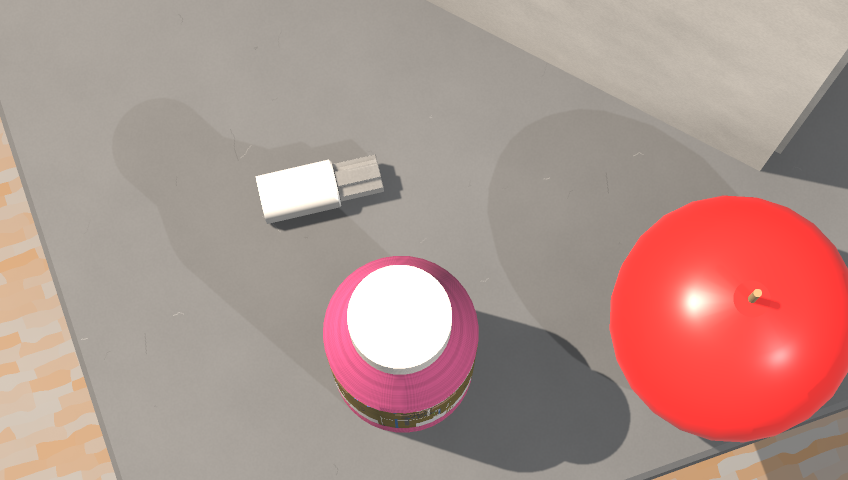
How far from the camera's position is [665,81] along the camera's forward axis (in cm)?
62.2

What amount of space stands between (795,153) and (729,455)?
35.39 inches

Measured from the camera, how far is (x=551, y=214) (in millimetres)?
655

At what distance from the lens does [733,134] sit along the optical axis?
0.636m

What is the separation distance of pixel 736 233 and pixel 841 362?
0.051 metres

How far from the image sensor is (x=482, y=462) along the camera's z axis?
63.8 cm

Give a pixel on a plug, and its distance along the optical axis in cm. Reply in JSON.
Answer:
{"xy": [317, 187], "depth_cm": 64.3}

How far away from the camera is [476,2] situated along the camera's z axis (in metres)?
0.645

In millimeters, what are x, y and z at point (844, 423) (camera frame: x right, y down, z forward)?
(332, 145, 1533)

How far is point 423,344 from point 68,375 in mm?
1033

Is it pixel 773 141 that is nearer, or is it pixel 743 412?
pixel 743 412

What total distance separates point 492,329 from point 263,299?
7.7 cm

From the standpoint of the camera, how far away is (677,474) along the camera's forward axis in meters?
1.525

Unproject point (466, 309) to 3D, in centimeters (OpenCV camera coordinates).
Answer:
(1.3, 2.1, 57.7)

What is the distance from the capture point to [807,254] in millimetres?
586

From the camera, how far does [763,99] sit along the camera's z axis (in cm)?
59.1

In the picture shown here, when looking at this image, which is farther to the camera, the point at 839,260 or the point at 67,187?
the point at 67,187

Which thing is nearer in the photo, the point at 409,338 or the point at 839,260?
the point at 409,338
